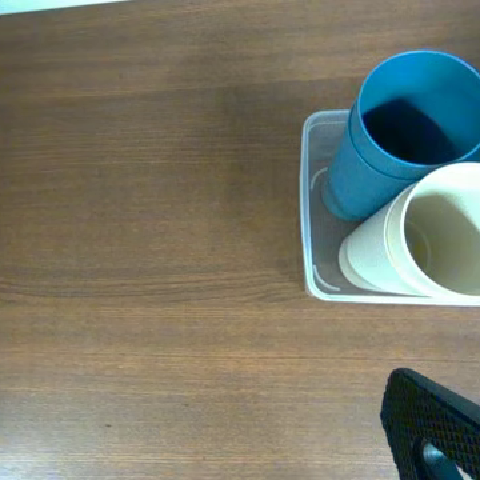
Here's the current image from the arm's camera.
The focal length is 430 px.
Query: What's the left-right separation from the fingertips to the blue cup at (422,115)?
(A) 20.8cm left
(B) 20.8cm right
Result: (B)
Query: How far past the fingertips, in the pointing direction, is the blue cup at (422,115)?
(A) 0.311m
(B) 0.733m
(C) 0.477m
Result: (A)
